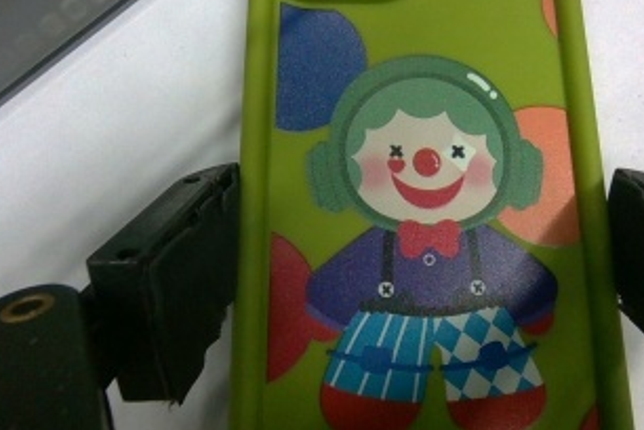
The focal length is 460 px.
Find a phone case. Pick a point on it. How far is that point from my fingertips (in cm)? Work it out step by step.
Where the fingertips would meet: at (419, 210), depth ≈ 11.4 cm
Phone case: at (428, 319), depth ≈ 8.1 cm
Forward = object depth - fingertip depth = 8.1 - 11.4 = -3.3 cm
Right of the fingertips ≈ -0.1 cm
Down from the fingertips ≈ 1.7 cm
Distance = √(forward² + right² + down²) = √((-3.3)² + (-0.1)² + 1.7²) = 3.7 cm
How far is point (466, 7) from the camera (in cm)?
9.5
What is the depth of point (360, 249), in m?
0.08
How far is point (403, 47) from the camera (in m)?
0.09
